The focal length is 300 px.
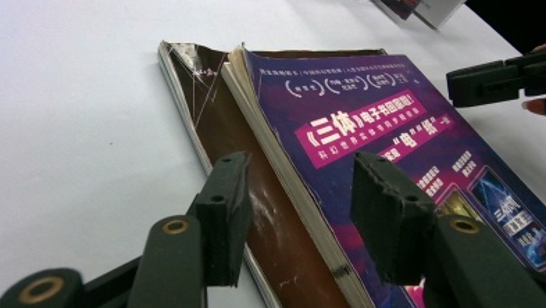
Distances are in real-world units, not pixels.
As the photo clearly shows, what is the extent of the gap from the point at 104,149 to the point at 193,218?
3.45 inches

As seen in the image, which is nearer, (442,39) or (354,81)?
(354,81)

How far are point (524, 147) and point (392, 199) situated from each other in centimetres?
30.9

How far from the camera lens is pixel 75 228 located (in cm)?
11.4

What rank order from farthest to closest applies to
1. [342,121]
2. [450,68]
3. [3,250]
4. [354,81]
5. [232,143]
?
[450,68]
[354,81]
[342,121]
[232,143]
[3,250]

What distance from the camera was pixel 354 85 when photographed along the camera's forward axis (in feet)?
0.703

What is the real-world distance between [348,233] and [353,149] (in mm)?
56

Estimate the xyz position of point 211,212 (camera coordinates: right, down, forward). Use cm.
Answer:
(-1.4, 1.4, 7.1)

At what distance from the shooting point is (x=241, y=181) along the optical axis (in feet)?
0.289

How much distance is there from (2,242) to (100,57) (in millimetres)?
103

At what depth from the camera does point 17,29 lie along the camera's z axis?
0.156m

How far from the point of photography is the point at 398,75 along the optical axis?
0.245 meters

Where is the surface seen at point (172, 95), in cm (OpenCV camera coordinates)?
(-5.5, -3.2, 16.6)

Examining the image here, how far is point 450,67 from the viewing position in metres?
0.335

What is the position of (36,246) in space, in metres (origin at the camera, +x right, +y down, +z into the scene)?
(-0.084, 0.033, 0.107)

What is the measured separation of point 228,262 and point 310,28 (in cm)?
24.3

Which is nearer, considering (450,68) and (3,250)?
(3,250)

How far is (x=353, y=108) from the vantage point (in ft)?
0.648

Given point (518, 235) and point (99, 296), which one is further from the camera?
point (518, 235)

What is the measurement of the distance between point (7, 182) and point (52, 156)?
1.7 cm

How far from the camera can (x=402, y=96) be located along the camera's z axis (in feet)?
0.754

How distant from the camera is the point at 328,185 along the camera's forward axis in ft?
0.489

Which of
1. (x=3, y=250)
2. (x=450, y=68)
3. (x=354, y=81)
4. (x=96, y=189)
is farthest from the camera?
(x=450, y=68)
